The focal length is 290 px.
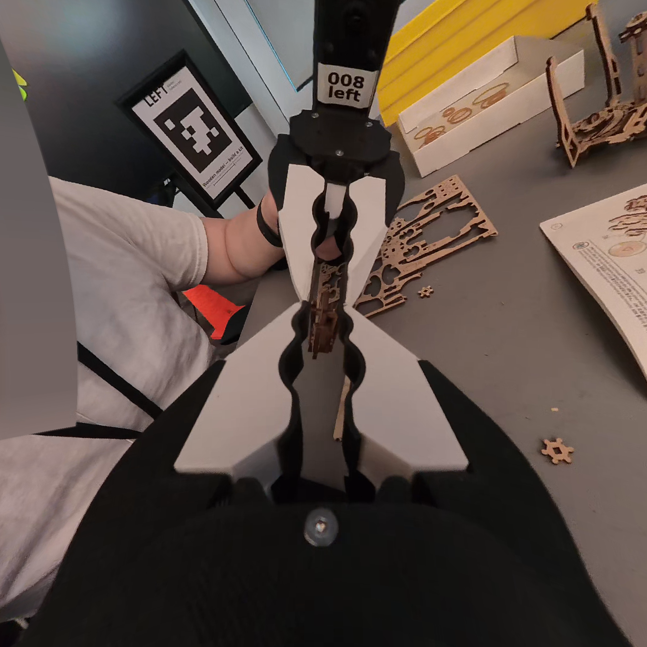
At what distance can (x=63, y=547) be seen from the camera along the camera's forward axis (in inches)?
9.37

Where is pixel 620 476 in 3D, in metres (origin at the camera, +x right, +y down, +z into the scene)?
(0.124, 0.064, 0.118)

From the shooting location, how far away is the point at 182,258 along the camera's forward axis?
0.416 metres

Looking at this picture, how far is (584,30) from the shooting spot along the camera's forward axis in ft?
1.188

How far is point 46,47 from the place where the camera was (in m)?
1.189

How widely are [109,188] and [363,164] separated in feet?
6.360

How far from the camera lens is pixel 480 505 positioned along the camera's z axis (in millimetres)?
56

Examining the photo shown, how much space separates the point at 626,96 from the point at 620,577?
1.187 ft

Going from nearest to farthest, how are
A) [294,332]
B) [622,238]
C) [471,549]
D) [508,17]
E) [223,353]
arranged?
[471,549] < [294,332] < [622,238] < [508,17] < [223,353]

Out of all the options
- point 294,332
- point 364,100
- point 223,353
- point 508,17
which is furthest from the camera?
point 223,353

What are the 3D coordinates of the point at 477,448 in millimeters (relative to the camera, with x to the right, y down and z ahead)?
(36, 29, 66)

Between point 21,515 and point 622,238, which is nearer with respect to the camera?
point 622,238

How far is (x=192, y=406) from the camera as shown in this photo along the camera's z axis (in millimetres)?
78

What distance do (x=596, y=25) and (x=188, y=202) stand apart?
2225mm

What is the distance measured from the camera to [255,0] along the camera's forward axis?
2.075 metres

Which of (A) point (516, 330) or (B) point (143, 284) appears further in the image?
(B) point (143, 284)

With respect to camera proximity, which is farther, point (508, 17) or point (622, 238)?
point (508, 17)

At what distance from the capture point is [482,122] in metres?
0.319

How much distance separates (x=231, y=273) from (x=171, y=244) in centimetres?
9.7

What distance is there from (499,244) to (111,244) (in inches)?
16.30

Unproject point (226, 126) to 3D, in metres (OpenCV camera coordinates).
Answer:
(-0.288, -0.581, 0.859)

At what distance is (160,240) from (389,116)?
0.407m

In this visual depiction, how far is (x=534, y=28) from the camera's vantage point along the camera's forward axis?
1.275 feet
